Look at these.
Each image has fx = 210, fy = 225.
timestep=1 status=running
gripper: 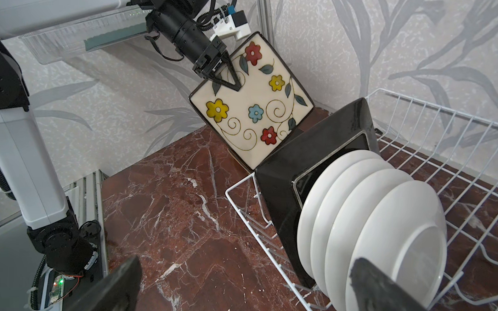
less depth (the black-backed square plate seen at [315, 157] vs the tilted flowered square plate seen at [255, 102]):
The black-backed square plate.
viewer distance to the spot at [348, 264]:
24.5 centimeters.
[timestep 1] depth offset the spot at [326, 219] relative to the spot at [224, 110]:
-20.1 centimeters.
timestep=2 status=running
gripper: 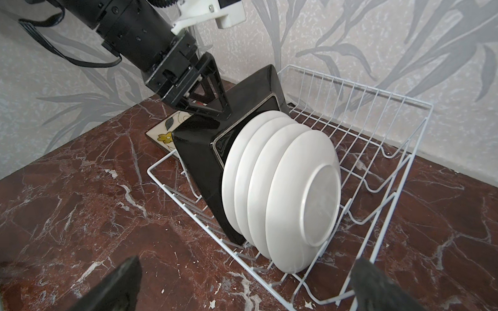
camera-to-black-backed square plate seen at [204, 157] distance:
27.8 centimeters.
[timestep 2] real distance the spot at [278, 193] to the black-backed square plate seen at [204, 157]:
10.4 centimeters.
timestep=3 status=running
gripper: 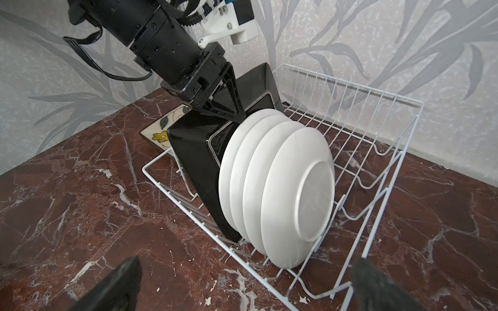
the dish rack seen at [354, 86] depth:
54.1 centimeters.
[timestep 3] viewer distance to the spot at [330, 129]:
57.2 centimeters.
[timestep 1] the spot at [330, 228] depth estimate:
26.4 centimeters.
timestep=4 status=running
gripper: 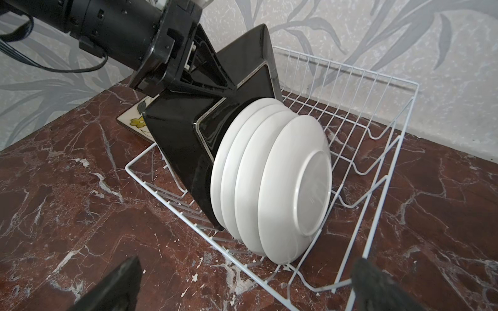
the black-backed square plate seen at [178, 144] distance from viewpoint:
22.9 centimeters.
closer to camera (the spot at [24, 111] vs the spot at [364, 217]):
The spot at [364, 217].
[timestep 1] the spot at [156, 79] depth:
67.1 centimeters.
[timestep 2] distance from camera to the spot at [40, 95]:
55.8 centimeters.
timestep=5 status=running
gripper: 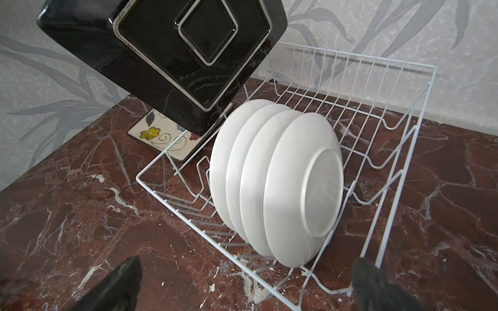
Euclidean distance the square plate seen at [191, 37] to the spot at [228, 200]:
18.2 centimeters.
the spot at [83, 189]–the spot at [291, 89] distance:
57.5 centimeters.
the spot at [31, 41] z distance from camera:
51.7 centimeters.
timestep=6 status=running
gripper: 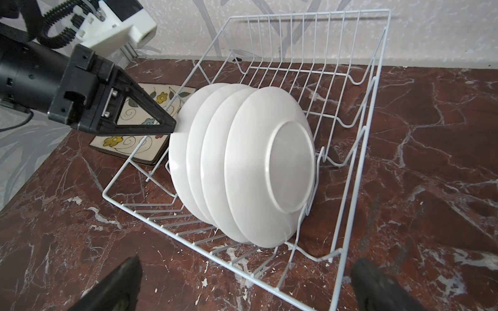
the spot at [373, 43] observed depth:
47.3 centimeters.
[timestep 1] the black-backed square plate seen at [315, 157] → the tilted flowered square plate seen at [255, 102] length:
23.7 centimeters.
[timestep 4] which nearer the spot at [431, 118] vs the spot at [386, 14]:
The spot at [386, 14].
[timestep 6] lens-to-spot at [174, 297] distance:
33.1 centimeters.
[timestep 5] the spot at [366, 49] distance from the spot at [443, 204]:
32.8 centimeters.
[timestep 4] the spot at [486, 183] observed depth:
41.9 centimeters.
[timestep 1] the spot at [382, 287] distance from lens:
7.7 centimeters.
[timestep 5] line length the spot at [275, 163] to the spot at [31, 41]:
71.0 centimeters.
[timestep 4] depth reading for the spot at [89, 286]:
33.3 centimeters.
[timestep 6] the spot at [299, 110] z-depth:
30.9 centimeters.
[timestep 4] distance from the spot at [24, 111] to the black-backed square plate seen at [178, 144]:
65.5 centimeters.
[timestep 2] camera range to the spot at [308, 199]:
28.0 centimeters.
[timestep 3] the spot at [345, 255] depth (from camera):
36.8 centimeters.
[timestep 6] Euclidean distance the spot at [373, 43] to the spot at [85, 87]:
54.2 centimeters.
